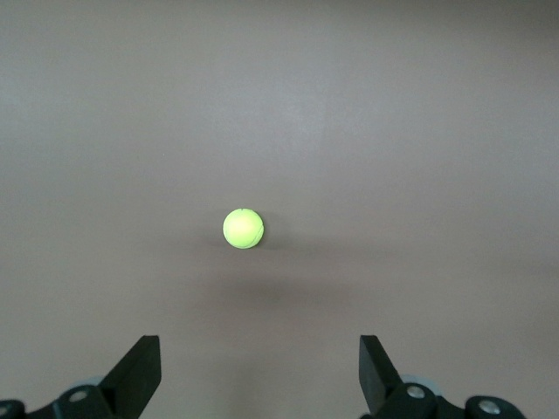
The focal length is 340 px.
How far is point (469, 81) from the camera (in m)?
0.540
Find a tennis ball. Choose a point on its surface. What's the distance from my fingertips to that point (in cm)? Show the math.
Where the fingertips would meet: pixel (260, 341), depth ≈ 16.4 cm
Tennis ball: pixel (243, 226), depth ≈ 53.5 cm
Ahead = object depth − fingertip depth = 53.5 − 16.4 = 37.1 cm
Right of the fingertips ≈ -5.1 cm
Down from the fingertips ≈ -4.1 cm
Straight-line distance = √(ahead² + right² + down²) = √(37.1² + (-5.1)² + (-4.1)²) = 37.7 cm
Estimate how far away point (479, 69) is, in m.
0.537
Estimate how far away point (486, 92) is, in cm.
54.1
